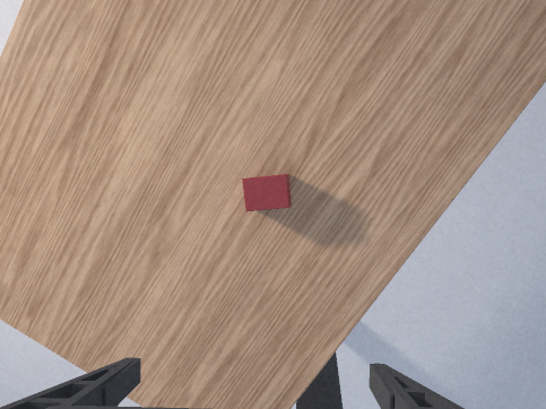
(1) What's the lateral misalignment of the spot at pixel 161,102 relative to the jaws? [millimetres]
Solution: 132 to the left
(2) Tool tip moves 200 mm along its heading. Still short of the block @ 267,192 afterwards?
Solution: Yes.
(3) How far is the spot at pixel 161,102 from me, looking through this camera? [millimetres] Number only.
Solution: 449
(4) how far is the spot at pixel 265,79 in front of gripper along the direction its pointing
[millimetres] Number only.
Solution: 310
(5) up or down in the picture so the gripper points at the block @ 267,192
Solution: up
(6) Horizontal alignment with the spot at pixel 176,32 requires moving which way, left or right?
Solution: left
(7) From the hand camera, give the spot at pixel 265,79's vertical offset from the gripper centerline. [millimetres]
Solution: 222 up
